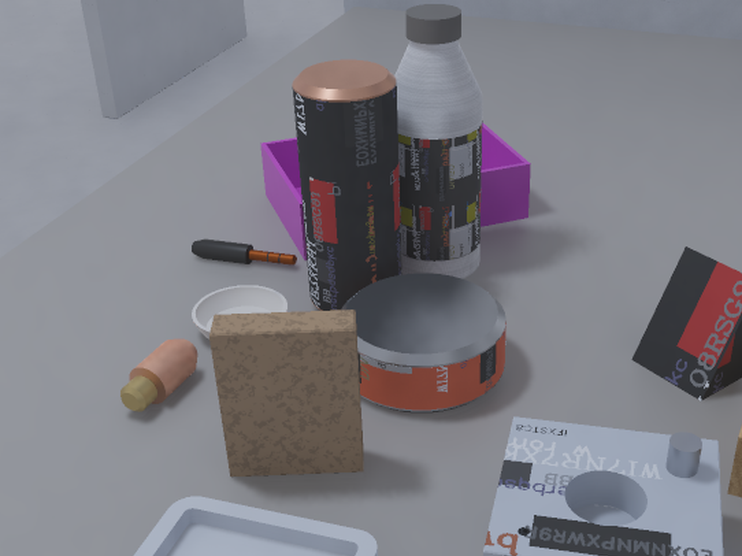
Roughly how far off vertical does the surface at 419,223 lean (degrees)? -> 0
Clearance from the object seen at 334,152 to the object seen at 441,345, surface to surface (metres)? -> 0.01
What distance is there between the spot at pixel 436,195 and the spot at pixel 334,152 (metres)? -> 0.08
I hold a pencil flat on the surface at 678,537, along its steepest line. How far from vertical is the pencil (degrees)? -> 90
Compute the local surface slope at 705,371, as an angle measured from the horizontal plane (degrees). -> 61
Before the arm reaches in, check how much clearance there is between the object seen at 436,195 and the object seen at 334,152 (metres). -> 0.01
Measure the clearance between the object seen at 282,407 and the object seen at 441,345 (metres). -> 0.03
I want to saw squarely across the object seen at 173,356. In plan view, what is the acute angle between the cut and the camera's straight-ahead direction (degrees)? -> 65
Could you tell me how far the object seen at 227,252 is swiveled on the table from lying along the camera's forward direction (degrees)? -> 71
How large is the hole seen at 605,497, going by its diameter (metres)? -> 0.03
